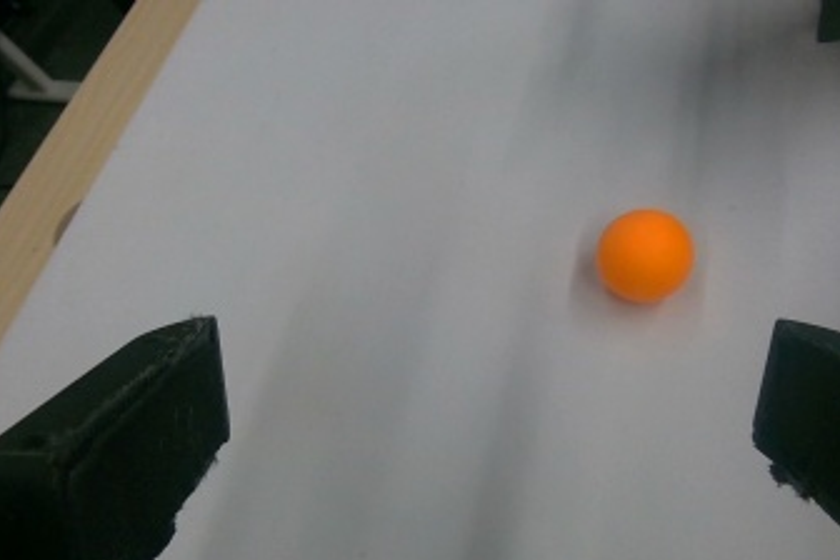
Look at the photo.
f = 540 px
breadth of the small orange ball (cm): 3.8
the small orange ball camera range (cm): 22.1
